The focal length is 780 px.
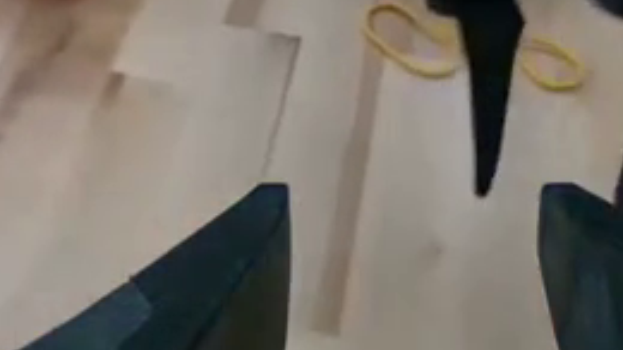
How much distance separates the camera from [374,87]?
38.3cm

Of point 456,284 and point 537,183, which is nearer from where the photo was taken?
point 456,284

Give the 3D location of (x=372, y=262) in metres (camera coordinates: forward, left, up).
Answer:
(0.331, -0.026, -0.036)

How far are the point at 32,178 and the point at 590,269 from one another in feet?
0.98

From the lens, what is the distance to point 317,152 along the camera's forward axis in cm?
36.0

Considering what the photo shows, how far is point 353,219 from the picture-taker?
0.34 meters

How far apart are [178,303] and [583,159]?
0.33 m

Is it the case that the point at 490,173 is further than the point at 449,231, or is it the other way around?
the point at 449,231

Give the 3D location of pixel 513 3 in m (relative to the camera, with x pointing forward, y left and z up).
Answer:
(0.224, -0.060, 0.051)

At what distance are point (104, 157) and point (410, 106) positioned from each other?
0.478 feet

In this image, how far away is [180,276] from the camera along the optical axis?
0.08 meters

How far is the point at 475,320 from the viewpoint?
1.044 feet

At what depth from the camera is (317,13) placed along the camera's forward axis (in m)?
0.41

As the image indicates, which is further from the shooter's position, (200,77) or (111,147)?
(200,77)

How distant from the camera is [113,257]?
327mm

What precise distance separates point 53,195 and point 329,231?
0.392 feet

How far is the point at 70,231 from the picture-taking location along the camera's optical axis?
33.3 cm

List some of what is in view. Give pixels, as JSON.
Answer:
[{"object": "yellow rubber band", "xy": [446, 70]}]
